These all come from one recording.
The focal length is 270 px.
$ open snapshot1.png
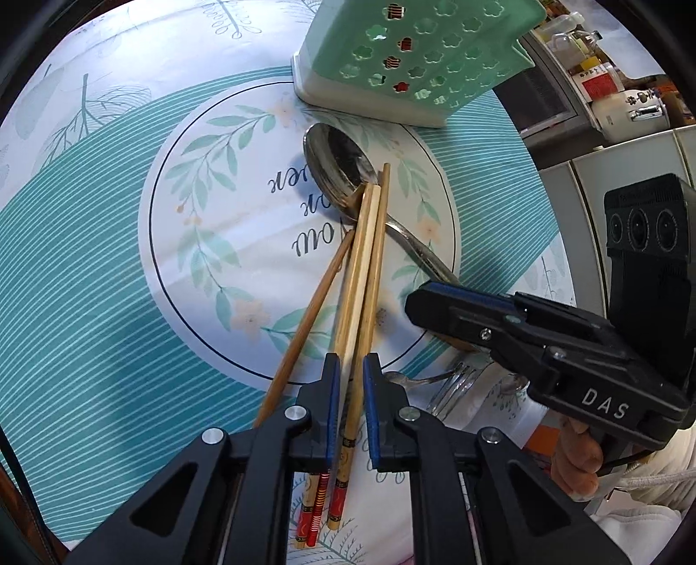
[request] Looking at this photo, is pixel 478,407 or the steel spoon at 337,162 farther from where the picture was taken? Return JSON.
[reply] {"estimate": "pixel 478,407"}
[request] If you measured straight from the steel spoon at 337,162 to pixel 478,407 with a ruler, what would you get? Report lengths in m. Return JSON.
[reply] {"estimate_m": 0.198}
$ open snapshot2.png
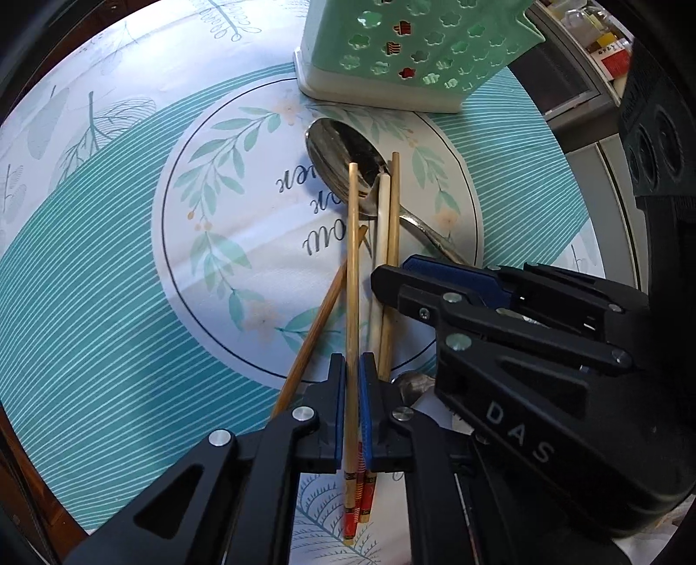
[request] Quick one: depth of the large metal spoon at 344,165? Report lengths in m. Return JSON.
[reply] {"estimate_m": 0.132}
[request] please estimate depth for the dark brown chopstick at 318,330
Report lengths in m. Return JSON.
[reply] {"estimate_m": 0.139}
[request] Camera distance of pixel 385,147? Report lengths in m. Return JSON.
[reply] {"estimate_m": 0.157}
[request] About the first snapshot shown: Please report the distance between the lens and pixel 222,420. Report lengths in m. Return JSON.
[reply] {"estimate_m": 0.121}
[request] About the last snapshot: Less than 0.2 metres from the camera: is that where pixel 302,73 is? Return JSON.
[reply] {"estimate": true}
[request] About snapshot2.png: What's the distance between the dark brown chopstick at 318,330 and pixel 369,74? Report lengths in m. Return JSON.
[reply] {"estimate_m": 0.158}
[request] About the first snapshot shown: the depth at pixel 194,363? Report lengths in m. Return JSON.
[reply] {"estimate_m": 0.118}
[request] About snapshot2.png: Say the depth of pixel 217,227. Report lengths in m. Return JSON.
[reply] {"estimate_m": 0.129}
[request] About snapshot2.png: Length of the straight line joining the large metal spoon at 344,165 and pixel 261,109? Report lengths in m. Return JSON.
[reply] {"estimate_m": 0.073}
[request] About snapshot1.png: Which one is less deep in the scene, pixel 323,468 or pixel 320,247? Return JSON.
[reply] {"estimate": "pixel 323,468"}
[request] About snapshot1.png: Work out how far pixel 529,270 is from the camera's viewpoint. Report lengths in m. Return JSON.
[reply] {"estimate_m": 0.241}
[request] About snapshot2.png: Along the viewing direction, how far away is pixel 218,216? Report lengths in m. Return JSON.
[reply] {"estimate_m": 0.129}
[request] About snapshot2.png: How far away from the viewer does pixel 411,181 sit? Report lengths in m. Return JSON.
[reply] {"estimate_m": 0.161}
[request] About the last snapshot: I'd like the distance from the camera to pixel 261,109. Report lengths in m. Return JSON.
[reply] {"estimate_m": 0.135}
